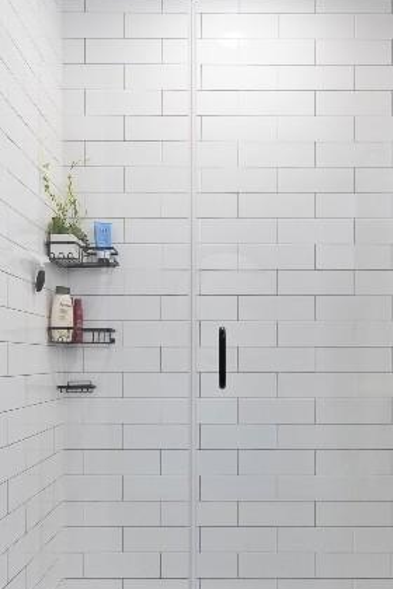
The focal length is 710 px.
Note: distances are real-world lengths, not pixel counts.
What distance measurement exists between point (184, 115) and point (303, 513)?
1234 mm

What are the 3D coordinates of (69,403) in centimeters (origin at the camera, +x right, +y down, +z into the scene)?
(-39, 33, 217)

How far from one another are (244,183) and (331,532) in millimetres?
1069

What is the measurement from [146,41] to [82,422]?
3.78ft

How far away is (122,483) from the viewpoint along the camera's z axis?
213 centimetres

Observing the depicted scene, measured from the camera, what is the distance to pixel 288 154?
83.3 inches

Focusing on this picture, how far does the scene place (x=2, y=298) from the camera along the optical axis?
7.18ft

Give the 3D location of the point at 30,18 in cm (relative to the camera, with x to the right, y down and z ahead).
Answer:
(-49, -82, 222)

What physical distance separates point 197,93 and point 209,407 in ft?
3.04

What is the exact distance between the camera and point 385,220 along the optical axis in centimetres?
210

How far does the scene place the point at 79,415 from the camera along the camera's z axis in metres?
2.16

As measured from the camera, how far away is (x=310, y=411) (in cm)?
208

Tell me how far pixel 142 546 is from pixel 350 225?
3.76 ft

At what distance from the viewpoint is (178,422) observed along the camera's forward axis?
2.10m

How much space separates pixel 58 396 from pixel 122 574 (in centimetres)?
58

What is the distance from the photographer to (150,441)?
2121mm

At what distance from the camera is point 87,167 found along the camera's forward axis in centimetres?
219

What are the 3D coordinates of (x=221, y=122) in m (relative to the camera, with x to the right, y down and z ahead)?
(0.07, -0.50, 2.14)
